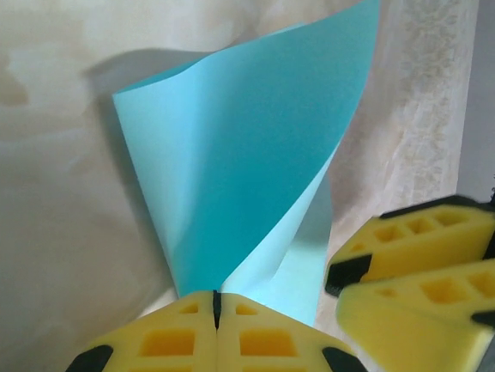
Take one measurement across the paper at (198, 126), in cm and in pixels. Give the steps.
Physical size ≈ 5.9 cm
Edges: (117, 108), (331, 156)
Size in the image = √((331 - 117)² + (156 - 108)²) = 219 px
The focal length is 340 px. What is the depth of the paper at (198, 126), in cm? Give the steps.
Distance = focal length × physical size / size in the image = 340 × 5.9 / 219 = 9.2 cm
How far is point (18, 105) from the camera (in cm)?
6.5
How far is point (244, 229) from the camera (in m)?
0.092
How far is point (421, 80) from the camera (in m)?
0.270
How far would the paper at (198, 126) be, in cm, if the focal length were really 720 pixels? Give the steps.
Distance = focal length × physical size / size in the image = 720 × 5.9 / 219 = 19.4 cm
